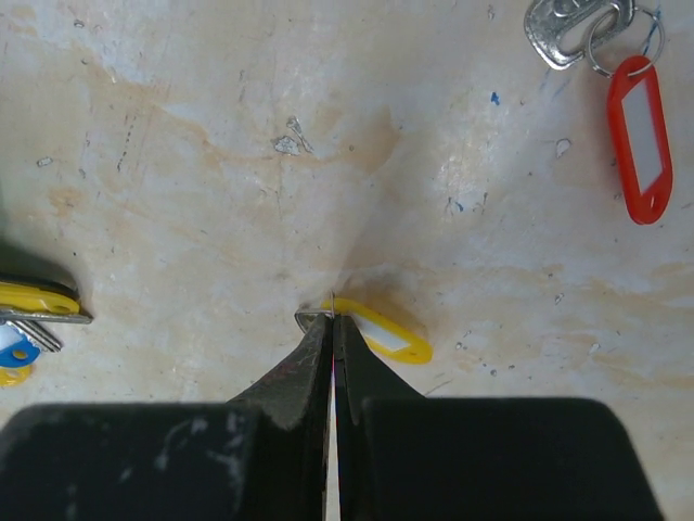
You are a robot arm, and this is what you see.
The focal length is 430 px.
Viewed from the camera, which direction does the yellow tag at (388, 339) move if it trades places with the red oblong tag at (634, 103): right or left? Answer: right
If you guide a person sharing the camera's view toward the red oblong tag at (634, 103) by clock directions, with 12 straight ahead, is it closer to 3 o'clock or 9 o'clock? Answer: 3 o'clock
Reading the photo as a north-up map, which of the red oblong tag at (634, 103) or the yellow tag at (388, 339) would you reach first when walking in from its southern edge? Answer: the yellow tag
